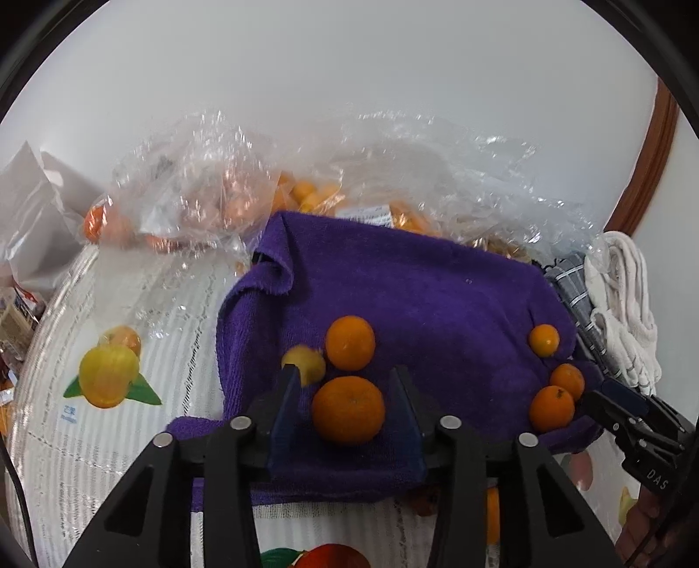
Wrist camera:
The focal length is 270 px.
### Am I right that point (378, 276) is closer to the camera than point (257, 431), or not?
no

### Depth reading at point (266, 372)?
roughly 14.4 cm

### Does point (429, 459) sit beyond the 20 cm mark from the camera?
no

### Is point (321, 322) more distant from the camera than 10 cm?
yes

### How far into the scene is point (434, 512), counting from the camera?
roughly 10.9 cm

